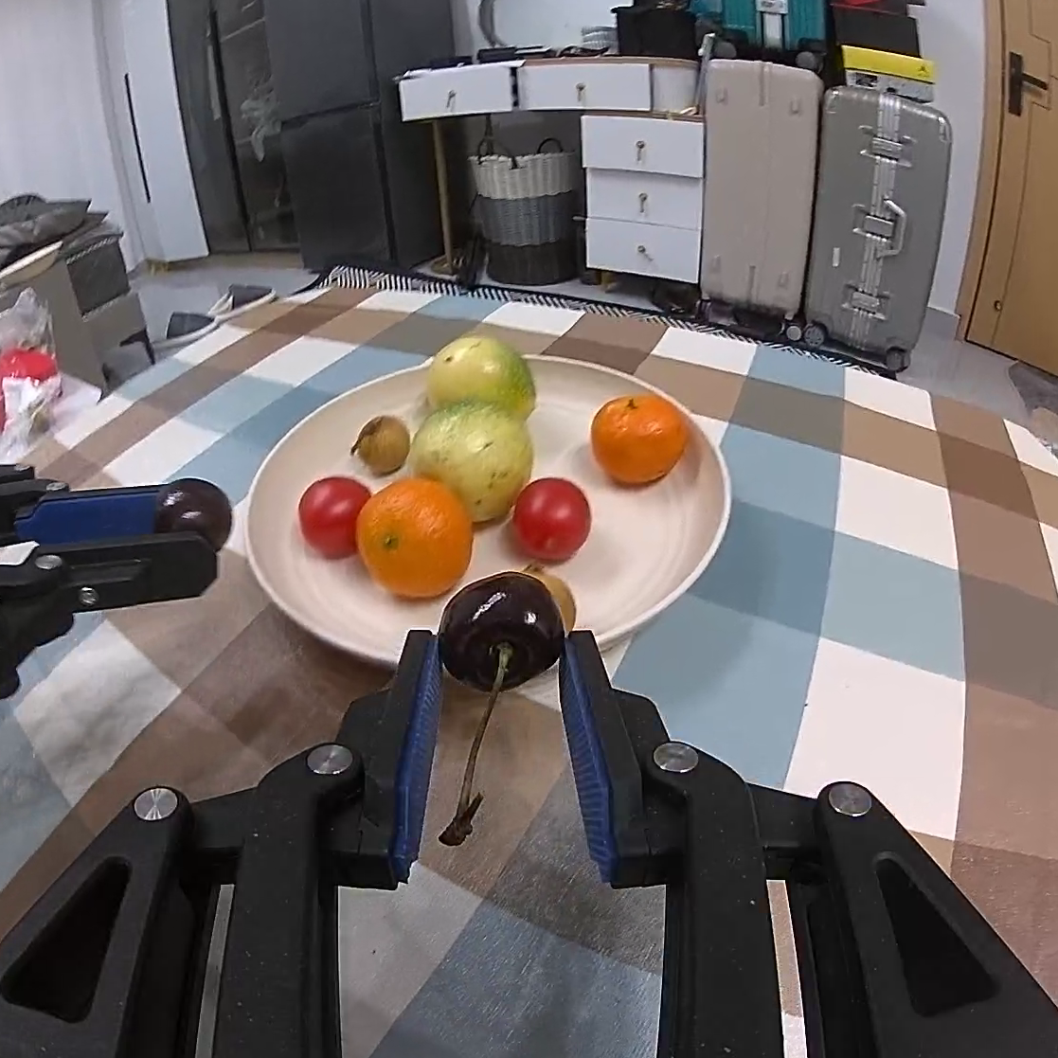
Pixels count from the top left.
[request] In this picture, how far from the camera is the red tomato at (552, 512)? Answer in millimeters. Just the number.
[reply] 217
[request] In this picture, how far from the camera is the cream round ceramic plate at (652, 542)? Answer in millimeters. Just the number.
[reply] 235
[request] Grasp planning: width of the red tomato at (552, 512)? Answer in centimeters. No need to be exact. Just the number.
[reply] 3
